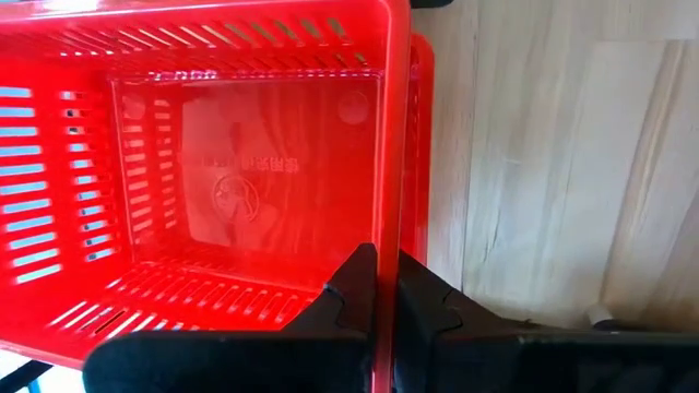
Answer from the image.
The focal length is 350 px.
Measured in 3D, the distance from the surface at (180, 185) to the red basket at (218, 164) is 3.3 centimetres.
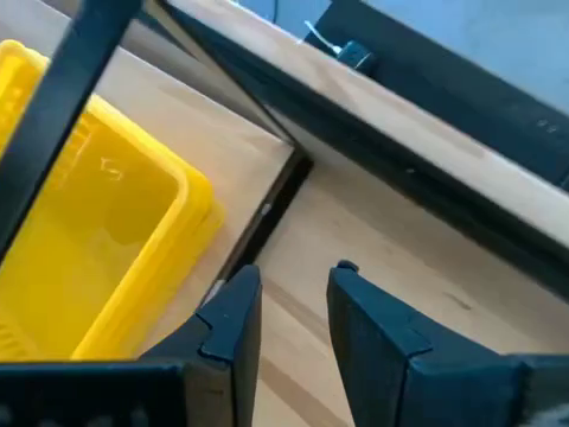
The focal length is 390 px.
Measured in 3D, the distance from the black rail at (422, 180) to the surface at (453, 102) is 41.7 centimetres.
